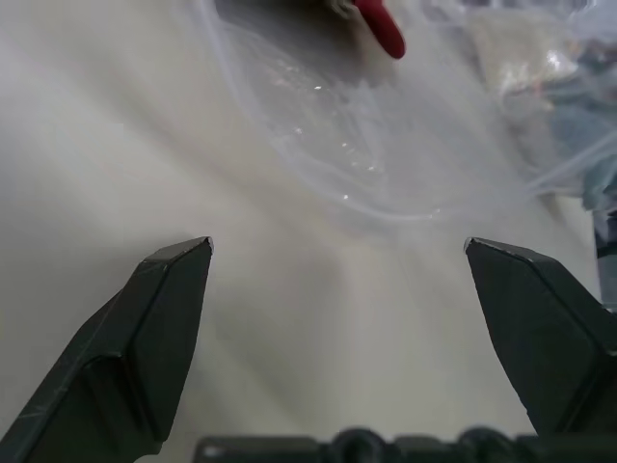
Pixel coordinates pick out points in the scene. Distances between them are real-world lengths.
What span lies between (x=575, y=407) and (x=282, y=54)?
0.519 ft

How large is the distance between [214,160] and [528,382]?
0.102m

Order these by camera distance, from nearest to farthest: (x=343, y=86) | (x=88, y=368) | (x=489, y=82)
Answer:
(x=88, y=368) → (x=343, y=86) → (x=489, y=82)

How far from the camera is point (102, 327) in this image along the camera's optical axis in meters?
0.062

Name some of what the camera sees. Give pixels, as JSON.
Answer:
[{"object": "clear plastic bag", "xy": [328, 134]}]

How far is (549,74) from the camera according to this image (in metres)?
0.391

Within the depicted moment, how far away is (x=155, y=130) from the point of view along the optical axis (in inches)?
4.49

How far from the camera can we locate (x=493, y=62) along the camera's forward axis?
1.233 feet

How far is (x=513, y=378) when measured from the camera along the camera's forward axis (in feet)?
0.262

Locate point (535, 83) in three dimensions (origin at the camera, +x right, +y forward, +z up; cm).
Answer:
(23.7, 38.8, 15.4)

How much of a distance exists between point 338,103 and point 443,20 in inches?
10.73

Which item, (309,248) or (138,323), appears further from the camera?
(309,248)

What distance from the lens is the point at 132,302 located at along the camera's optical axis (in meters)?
0.066

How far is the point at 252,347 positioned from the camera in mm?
104

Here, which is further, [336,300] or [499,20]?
[499,20]

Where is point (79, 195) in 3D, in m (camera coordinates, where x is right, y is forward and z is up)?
(-0.056, 0.094, 0.009)

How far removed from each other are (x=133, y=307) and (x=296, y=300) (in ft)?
0.207

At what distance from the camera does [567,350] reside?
0.210 ft
